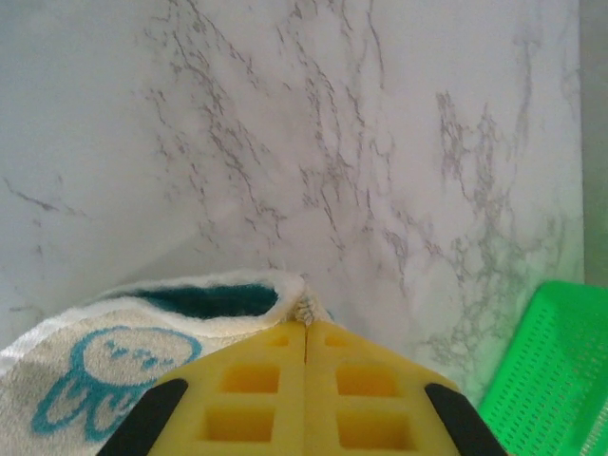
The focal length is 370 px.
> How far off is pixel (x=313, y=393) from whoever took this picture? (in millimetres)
That's 62 millimetres.
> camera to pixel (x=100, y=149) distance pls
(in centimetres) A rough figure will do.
13 centimetres.
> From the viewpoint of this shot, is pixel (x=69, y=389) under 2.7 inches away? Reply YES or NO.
NO
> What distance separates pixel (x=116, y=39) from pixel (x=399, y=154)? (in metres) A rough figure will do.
Approximately 0.16 metres.
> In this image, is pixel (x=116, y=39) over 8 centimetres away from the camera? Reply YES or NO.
YES
